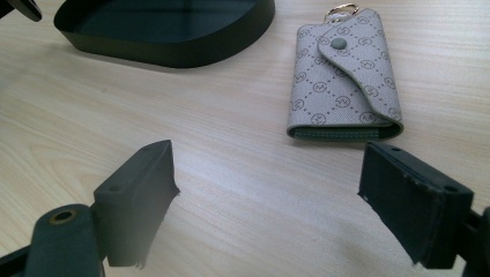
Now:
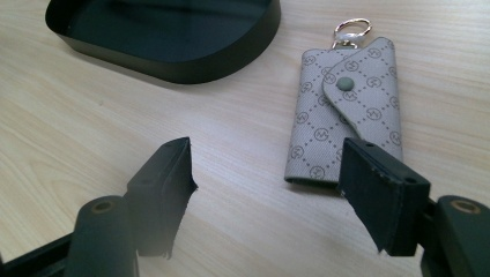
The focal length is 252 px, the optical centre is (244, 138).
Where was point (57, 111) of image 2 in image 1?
[59, 100]
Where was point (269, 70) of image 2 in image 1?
[267, 51]
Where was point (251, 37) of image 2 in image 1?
[249, 19]
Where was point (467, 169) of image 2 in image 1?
[460, 112]
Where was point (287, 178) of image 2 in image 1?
[289, 128]
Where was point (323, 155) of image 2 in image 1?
[322, 104]
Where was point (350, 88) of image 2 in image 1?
[344, 46]
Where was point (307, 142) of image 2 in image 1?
[307, 95]
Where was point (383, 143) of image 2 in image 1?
[378, 86]
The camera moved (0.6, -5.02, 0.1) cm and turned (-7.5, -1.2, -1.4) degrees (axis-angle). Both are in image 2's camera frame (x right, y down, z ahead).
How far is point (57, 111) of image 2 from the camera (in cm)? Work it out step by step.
Match in image 1: (59, 100)
Lens distortion: small
Corrected for the turn = (59, 100) rotated by (7.5, 1.2, 1.4) degrees = (63, 62)
Shift in y = 62 - 111 = -49 px
Pixels from centre = 62 - 138 = -76 px
Depth = (focal length * move down - pixels from centre * move ahead) / shift = (252 * (-5.02) - (-76) * 0.1) / (-49) = (-1265.04 - (-7.6)) / (-49) = -1257.44 / (-49) = 25.7 cm
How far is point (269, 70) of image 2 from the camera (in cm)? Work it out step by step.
Match in image 1: (267, 51)
Lens distortion: small
Corrected for the turn = (267, 51) rotated by (7.5, 1.2, 1.4) degrees = (276, 13)
Shift in y = 13 - 70 = -57 px
Pixels from centre = 13 - 138 = -125 px
Depth = (focal length * move down - pixels from centre * move ahead) / shift = (252 * (-5.02) - (-125) * 0.1) / (-57) = (-1265.04 - (-12.5)) / (-57) = -1252.54 / (-57) = 22.0 cm
